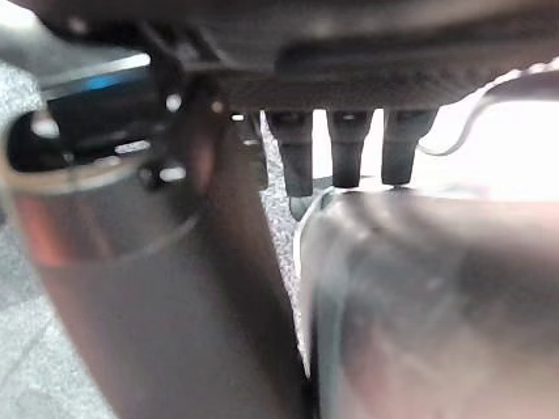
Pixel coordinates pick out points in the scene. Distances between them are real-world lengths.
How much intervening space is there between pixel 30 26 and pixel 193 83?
0.78 inches

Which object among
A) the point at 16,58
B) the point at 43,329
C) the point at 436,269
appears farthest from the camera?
the point at 43,329

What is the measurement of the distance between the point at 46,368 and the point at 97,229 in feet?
2.225

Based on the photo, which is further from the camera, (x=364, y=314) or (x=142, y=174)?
(x=364, y=314)

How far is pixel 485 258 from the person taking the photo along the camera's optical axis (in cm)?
7.3

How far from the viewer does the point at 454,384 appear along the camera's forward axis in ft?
0.190

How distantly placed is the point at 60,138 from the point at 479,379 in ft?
0.226

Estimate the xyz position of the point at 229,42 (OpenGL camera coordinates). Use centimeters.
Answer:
(-0.7, 2.2, -5.3)

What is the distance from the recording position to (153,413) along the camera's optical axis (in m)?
0.077

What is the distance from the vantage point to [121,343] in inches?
2.65

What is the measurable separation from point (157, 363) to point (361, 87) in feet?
0.195

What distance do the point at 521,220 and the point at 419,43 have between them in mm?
50

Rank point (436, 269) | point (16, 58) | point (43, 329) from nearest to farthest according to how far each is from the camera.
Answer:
point (16, 58) < point (436, 269) < point (43, 329)

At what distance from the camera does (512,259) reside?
70mm

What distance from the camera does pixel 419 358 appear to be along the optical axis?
0.064 m

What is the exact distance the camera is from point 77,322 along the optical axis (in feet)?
0.214

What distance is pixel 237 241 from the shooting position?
0.066 m

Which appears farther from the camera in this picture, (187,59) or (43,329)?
(43,329)

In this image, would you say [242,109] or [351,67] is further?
[242,109]

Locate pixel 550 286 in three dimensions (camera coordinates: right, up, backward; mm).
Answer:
(45, -13, -61)

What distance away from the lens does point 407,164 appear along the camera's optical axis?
0.145 metres

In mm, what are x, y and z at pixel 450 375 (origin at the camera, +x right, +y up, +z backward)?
(27, -26, -59)

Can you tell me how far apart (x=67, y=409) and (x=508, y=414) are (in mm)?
714
